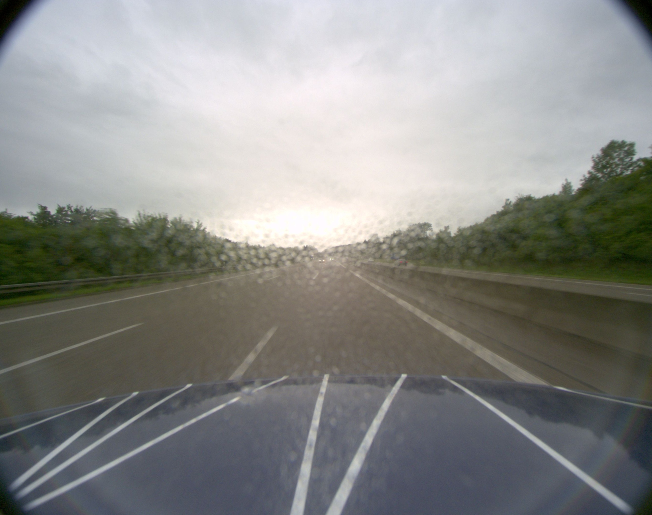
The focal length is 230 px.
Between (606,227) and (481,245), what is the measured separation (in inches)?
882

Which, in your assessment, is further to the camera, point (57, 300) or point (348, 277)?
point (348, 277)

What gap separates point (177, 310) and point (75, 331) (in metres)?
2.44

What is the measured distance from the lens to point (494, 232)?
4088 cm

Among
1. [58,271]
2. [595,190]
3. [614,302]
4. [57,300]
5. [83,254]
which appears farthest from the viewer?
[595,190]

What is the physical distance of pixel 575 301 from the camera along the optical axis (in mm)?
8876

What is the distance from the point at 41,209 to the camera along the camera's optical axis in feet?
163

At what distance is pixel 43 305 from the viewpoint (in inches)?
368

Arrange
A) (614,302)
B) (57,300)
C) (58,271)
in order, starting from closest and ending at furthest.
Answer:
(614,302) < (57,300) < (58,271)

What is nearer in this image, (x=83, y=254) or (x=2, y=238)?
(x=2, y=238)

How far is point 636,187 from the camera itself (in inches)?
1145

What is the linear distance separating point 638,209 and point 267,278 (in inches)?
1422

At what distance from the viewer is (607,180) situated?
35.2 metres

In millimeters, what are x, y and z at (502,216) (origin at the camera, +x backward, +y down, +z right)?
(-52209, -9867, 40085)

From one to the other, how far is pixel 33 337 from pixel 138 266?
1699 cm

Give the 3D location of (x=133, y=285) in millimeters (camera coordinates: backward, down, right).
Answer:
(-14362, 1604, -12169)

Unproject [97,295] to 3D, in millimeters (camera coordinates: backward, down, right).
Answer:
(-11639, 1783, -11659)

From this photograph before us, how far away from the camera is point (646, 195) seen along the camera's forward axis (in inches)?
1025

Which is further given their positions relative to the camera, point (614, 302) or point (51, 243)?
point (51, 243)

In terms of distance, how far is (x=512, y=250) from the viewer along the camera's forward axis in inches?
1434

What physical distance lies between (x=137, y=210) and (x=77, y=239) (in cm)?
833

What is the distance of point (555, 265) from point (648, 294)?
777 inches

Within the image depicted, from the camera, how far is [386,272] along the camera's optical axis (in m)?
18.5
